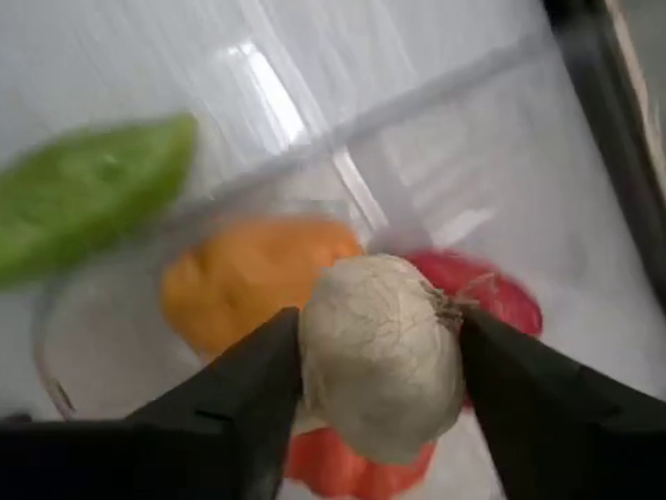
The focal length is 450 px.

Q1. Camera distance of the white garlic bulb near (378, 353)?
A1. 9.0 centimeters

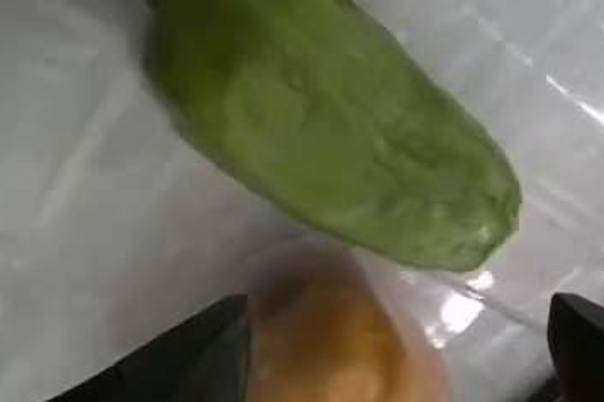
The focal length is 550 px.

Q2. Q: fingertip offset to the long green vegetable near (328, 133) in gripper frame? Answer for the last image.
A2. left by 1.4 centimeters / up by 3.6 centimeters / forward by 0.7 centimeters

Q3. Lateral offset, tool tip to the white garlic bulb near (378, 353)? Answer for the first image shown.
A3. left by 0.2 centimeters

